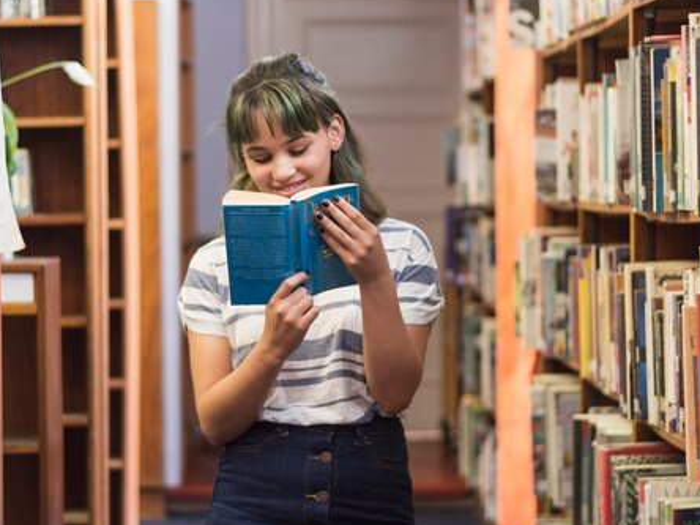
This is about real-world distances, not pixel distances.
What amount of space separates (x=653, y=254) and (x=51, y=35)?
2.48 metres

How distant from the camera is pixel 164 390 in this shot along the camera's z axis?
678 cm

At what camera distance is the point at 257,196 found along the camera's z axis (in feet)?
7.49

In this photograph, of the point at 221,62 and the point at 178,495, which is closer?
the point at 178,495

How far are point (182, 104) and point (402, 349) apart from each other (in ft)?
19.4

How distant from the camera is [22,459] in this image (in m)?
4.34

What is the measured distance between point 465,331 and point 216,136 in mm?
2743

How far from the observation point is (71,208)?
5217mm

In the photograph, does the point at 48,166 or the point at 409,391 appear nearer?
the point at 409,391

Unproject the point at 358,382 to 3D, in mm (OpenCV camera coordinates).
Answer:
(12, 171, 2345)

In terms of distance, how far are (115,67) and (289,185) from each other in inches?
135

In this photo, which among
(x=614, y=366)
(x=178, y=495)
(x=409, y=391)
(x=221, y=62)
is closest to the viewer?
(x=409, y=391)

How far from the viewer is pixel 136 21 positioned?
6.67 m

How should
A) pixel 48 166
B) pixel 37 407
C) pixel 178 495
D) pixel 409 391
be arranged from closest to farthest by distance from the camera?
1. pixel 409 391
2. pixel 37 407
3. pixel 48 166
4. pixel 178 495

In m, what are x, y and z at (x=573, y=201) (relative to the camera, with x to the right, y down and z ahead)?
(0.55, -0.15, 4.05)

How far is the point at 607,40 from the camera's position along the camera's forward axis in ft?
12.7

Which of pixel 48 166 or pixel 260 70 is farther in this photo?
pixel 48 166

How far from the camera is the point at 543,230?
439 centimetres

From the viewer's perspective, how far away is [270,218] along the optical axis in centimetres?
226

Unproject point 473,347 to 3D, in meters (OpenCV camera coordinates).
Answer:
(0.47, 0.32, 6.27)

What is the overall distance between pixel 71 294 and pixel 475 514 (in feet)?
7.03

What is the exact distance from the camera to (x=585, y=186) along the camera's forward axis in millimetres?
3808

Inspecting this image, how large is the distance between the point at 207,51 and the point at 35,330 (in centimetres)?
462
